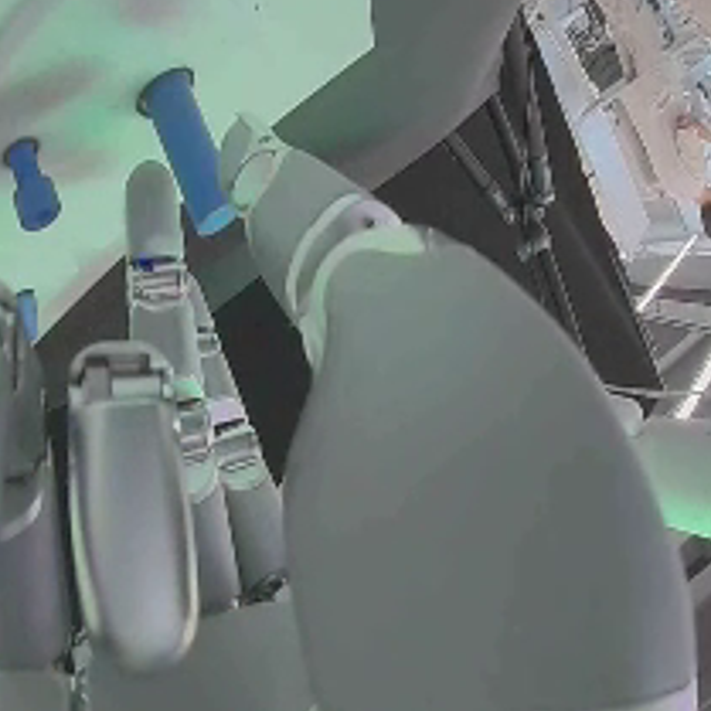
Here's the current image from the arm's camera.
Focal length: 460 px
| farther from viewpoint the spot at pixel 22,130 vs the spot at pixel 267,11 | The spot at pixel 267,11. |
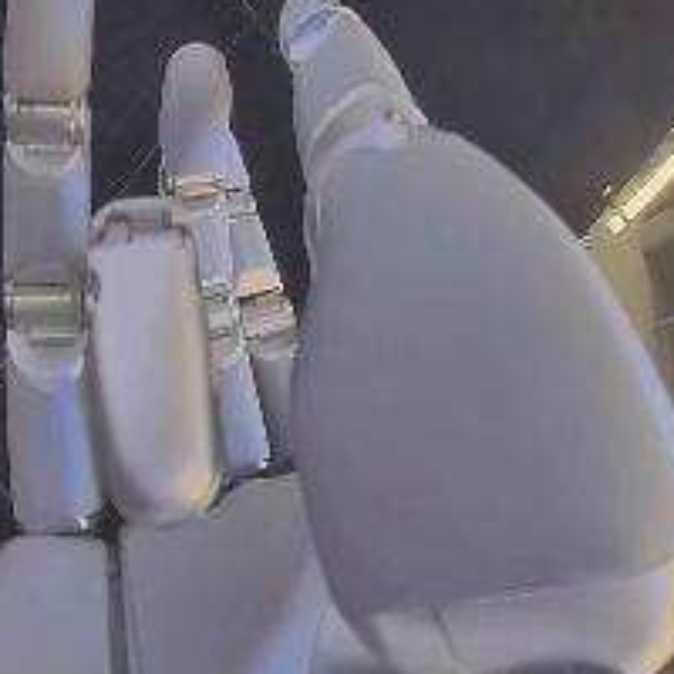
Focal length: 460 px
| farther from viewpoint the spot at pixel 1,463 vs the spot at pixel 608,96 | The spot at pixel 608,96. |
